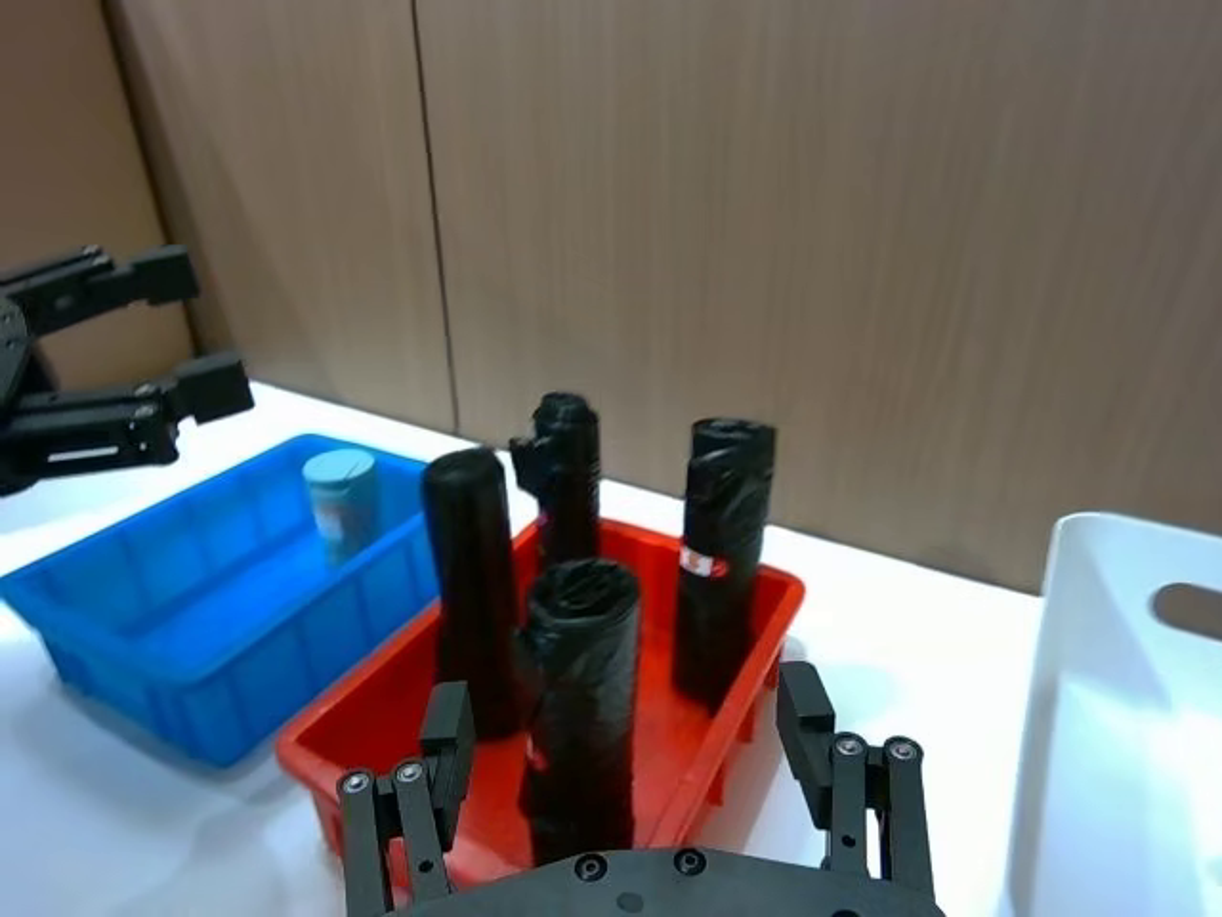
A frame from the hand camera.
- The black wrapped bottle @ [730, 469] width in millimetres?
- 41 mm
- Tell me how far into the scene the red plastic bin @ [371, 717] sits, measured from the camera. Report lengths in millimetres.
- 370 mm
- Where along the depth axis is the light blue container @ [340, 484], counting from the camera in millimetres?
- 510 mm
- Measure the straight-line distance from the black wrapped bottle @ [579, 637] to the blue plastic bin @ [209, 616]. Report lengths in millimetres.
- 366 mm
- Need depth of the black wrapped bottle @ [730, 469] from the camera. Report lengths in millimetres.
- 382 mm
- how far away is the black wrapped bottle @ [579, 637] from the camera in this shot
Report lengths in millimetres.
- 259 mm
